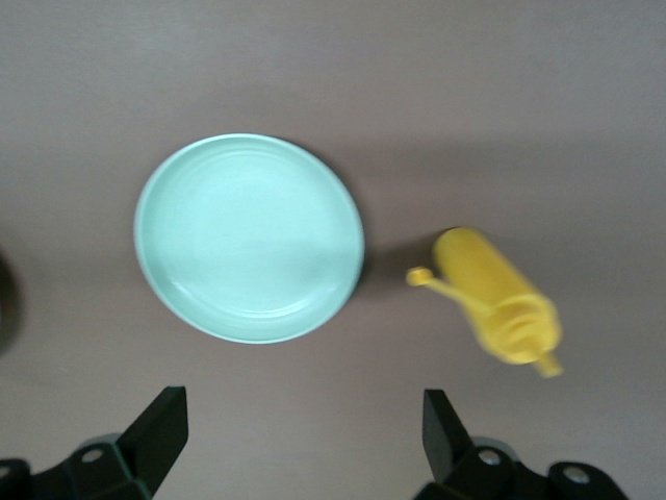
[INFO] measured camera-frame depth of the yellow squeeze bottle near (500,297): 26.1 cm.
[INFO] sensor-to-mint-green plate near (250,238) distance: 37.6 cm.
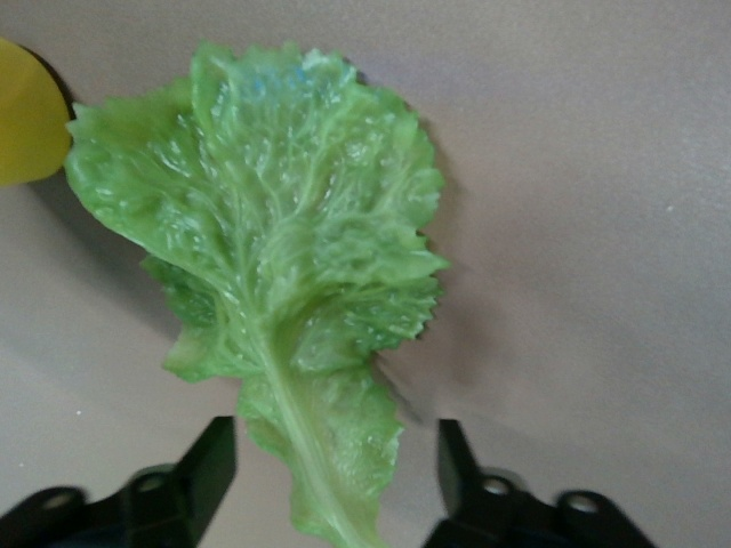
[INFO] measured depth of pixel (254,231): 13.1 cm.
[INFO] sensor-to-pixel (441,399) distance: 15.9 cm.
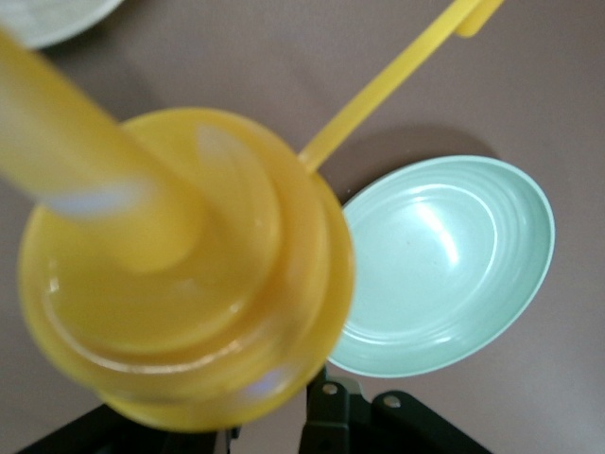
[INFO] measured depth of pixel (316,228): 7.1 cm.
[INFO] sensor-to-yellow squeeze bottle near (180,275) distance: 6.3 cm.
